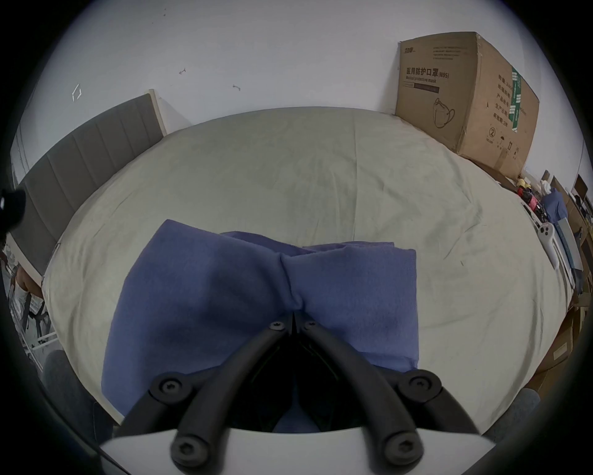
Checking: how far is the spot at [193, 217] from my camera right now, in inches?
About 7.8 in from the camera.
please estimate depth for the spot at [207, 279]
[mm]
Its depth is about 101 mm.
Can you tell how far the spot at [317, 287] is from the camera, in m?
The depth is 0.102 m.
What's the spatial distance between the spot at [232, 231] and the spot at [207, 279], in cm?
It's about 8.4 cm.
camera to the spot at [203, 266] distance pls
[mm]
Around 104 mm.
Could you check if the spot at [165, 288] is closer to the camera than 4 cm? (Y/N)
N
